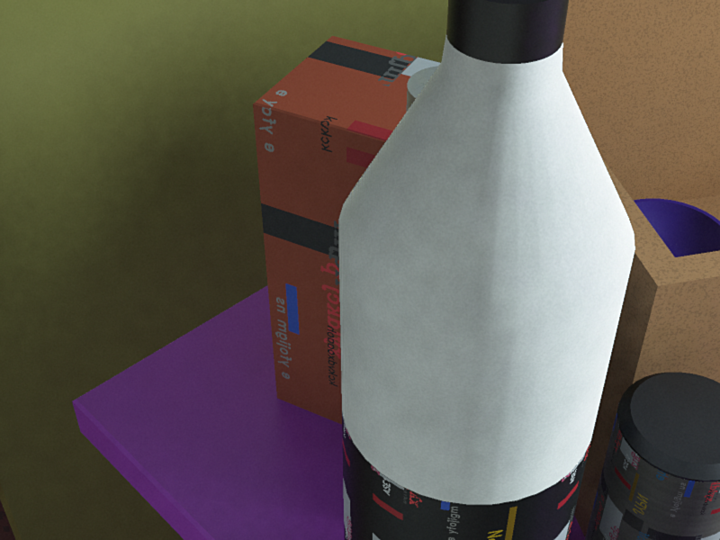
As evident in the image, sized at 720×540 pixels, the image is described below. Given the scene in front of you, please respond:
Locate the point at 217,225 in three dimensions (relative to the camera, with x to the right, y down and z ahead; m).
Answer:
(-0.119, -0.037, 0.833)

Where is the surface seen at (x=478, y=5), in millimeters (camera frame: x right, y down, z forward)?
(28, -63, 239)

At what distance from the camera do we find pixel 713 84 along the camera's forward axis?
632 millimetres

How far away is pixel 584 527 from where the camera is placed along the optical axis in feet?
1.593

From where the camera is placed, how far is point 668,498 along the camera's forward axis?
1.192 feet

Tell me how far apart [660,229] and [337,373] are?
10.22 inches

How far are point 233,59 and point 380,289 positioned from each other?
0.520 metres

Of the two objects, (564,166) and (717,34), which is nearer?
(564,166)

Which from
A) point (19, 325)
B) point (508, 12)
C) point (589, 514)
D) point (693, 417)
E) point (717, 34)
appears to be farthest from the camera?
point (19, 325)

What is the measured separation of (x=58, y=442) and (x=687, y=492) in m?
0.596

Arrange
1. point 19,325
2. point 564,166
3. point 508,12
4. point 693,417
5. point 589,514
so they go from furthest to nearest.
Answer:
point 19,325
point 589,514
point 693,417
point 564,166
point 508,12

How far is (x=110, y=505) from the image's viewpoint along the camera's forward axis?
91.2cm

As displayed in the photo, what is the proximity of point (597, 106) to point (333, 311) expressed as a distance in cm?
24.3

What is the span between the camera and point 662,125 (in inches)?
25.36

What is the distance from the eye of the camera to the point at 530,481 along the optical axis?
313mm

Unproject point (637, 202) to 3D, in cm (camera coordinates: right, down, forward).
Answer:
(18.0, -4.4, 64.6)

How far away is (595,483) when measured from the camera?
46.3 centimetres

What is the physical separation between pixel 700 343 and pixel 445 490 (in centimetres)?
14.6

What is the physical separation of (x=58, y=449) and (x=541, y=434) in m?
0.619

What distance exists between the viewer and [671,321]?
1.269 feet

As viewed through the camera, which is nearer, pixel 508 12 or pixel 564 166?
pixel 508 12

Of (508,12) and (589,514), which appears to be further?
(589,514)

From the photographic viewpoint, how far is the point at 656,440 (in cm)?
36.2
